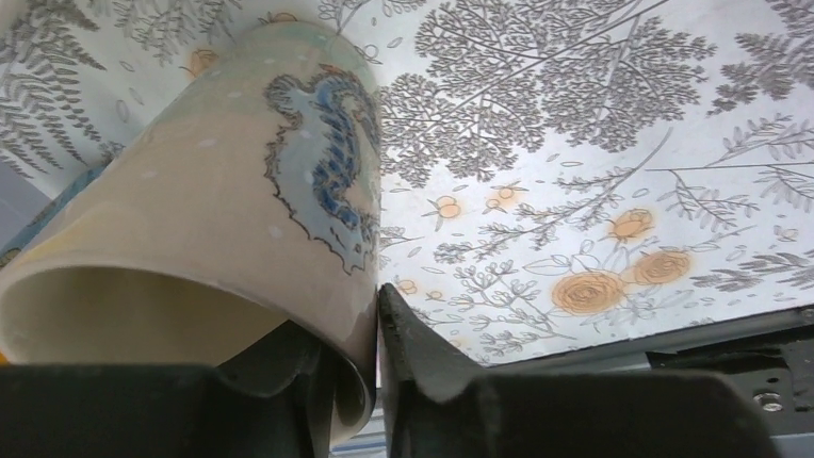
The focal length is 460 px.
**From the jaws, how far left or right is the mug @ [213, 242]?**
For the mug @ [213, 242]: 0.027 meters to the left.

